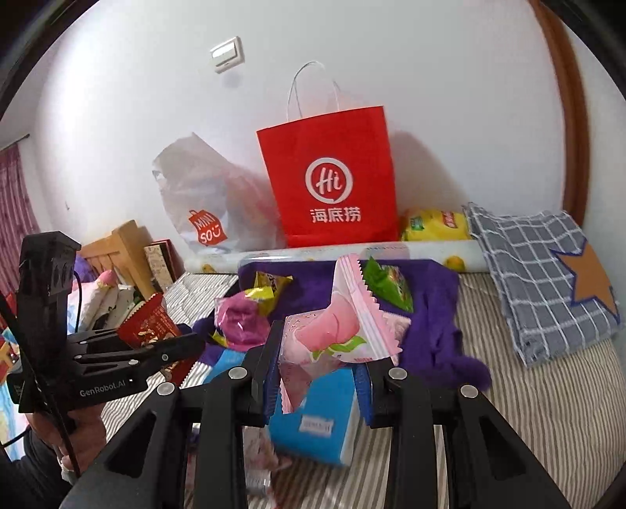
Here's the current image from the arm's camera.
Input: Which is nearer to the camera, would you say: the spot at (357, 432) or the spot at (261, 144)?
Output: the spot at (357, 432)
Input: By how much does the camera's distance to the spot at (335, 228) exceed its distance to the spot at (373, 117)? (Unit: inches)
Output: approximately 5.5 inches
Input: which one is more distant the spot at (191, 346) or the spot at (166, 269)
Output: the spot at (166, 269)
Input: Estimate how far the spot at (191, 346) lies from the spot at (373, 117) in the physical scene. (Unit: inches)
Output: approximately 14.6 inches
